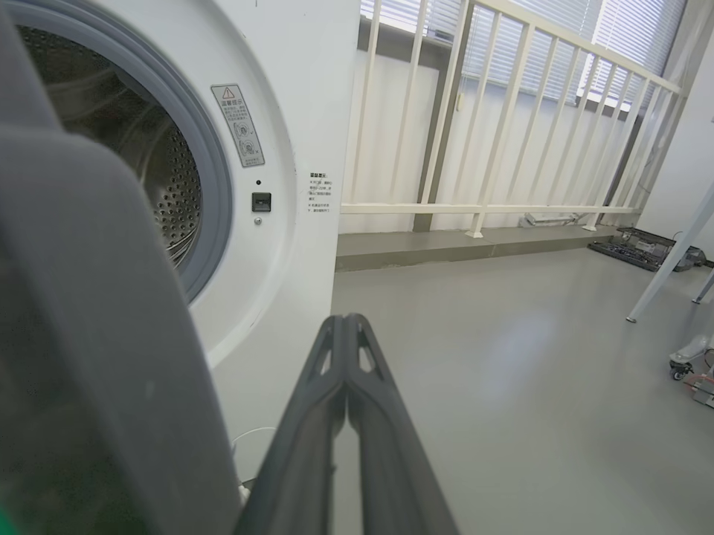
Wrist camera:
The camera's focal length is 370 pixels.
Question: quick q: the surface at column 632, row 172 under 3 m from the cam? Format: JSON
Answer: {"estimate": true}

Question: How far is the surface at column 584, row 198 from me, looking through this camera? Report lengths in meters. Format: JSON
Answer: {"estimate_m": 2.15}

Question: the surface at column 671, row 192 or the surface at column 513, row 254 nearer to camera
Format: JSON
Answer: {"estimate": "surface at column 513, row 254"}

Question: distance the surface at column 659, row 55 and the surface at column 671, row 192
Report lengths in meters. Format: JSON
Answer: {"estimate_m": 0.83}

